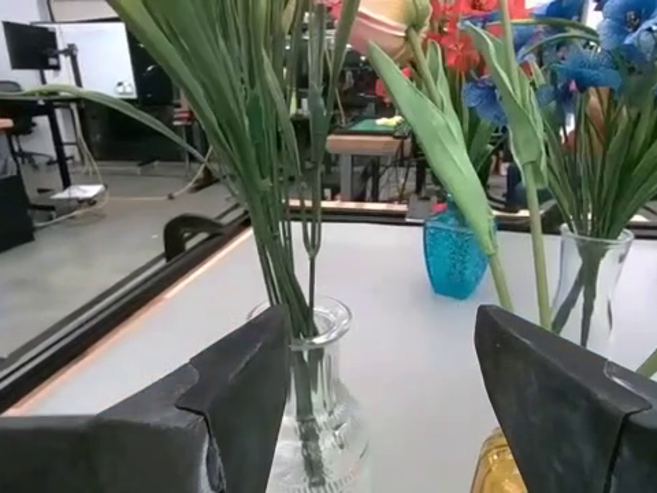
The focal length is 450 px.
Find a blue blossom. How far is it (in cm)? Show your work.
Location: (586, 69)
Edges: (554, 64), (621, 77)
Apparent span = sqrt((621 - 554)^2 + (77 - 64)^2) = 68 px
Real span: about 4.0 cm
Depth = focal length * real span / apparent span = 450 * 4.0 / 68 = 26.5 cm
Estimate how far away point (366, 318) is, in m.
0.48
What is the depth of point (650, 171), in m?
0.28
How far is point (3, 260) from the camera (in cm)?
283.4
